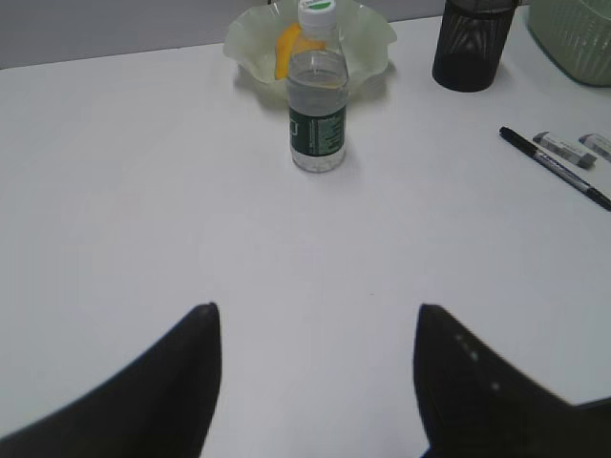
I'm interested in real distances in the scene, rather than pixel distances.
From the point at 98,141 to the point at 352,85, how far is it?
0.986 feet

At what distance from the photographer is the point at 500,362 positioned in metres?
0.09

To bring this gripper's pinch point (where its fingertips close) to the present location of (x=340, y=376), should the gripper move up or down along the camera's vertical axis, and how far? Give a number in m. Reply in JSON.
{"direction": "down", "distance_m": 0.093}

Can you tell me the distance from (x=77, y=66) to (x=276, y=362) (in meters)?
0.51

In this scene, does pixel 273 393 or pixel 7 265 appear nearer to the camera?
pixel 273 393

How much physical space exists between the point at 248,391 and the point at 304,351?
51 mm

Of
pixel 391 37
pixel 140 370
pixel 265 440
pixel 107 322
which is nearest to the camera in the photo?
pixel 140 370

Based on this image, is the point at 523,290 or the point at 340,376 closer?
the point at 340,376

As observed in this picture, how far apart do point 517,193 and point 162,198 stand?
0.36 metres

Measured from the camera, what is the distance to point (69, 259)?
0.43 m

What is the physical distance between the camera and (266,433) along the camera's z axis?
1.089 feet

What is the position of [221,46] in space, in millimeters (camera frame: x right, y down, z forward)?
(-121, -237, 674)

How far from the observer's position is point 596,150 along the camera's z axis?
51.2cm

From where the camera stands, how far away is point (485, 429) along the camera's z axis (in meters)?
0.07

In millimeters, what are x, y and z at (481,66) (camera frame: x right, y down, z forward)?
(210, -175, 566)

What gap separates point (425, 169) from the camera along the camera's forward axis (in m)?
0.50

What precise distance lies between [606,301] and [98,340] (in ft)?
1.37

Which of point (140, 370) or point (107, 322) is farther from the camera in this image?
point (107, 322)

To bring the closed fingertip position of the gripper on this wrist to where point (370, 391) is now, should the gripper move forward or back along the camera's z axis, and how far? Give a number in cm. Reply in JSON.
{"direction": "forward", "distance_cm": 22.9}

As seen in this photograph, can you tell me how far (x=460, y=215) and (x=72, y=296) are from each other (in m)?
0.36

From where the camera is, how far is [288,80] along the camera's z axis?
0.44 meters

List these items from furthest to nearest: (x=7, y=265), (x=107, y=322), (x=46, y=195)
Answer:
(x=46, y=195)
(x=7, y=265)
(x=107, y=322)

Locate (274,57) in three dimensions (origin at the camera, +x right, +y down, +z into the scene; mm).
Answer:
(-42, -208, 634)

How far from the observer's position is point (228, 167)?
51.0 cm

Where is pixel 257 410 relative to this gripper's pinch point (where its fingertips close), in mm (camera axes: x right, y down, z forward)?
(-37, 112, 222)

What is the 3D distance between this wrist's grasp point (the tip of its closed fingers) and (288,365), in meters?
0.26

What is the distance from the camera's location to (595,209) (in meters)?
0.46
